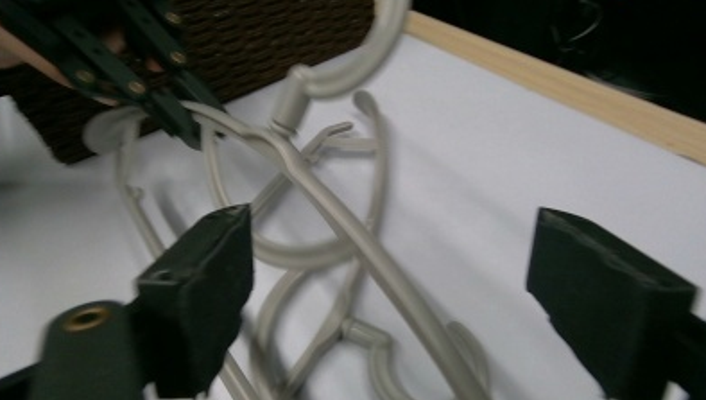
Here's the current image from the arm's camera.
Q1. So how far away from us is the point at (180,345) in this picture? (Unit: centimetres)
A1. Depth: 6.5 cm.

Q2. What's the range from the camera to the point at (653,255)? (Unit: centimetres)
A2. 24.9 cm or so.

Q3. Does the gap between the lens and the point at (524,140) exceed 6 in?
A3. yes

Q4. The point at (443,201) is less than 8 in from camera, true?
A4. no

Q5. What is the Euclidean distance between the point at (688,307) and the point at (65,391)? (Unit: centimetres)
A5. approx 9.1 cm

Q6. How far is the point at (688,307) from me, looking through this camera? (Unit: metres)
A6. The camera is 0.064 m from the point at (688,307).

